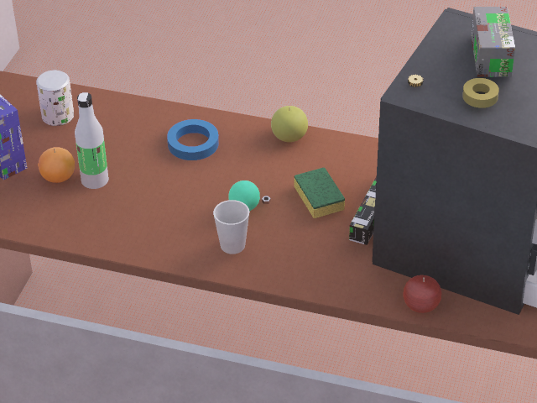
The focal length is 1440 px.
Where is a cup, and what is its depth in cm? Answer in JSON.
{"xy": [232, 225], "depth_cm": 290.1}
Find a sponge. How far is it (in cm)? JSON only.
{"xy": [319, 192], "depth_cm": 305.7}
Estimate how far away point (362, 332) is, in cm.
375.2
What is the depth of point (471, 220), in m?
2.73
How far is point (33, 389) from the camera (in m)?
2.84
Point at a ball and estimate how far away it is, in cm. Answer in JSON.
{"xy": [245, 193], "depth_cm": 301.9}
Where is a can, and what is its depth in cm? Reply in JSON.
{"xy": [55, 97], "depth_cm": 322.3}
